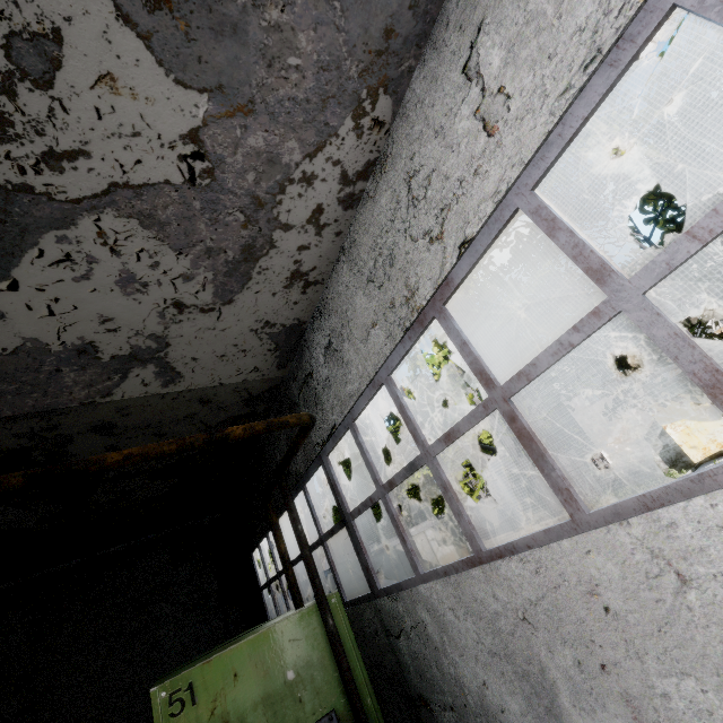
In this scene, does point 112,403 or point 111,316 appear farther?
point 112,403

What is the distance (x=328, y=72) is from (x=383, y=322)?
2597 millimetres

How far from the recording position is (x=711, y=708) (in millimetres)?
2289

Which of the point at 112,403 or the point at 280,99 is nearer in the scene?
the point at 280,99

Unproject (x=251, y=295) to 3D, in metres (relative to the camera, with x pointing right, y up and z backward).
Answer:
(-1.61, 0.97, -5.28)

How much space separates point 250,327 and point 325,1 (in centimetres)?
403

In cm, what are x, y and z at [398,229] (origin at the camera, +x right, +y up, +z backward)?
(43, 152, -419)

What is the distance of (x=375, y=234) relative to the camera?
4547 millimetres

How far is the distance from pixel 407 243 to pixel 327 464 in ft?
13.8

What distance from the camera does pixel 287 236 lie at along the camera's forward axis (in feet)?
15.4

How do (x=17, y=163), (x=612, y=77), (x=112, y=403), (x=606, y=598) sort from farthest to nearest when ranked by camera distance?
(x=112, y=403) > (x=17, y=163) > (x=606, y=598) > (x=612, y=77)

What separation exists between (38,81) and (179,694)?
5320mm

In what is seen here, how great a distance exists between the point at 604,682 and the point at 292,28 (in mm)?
5843

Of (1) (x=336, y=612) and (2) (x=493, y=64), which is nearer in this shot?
(2) (x=493, y=64)

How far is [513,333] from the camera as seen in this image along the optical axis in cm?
604

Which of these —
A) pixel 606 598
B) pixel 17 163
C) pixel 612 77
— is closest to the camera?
pixel 612 77

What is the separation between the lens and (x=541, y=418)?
34.9m

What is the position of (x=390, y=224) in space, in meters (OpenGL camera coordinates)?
(0.34, 1.63, -4.29)

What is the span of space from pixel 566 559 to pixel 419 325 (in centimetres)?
256

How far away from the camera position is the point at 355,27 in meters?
3.19

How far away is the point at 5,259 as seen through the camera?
352 cm

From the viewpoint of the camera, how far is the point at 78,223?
354 centimetres

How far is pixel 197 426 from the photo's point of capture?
25.3 ft
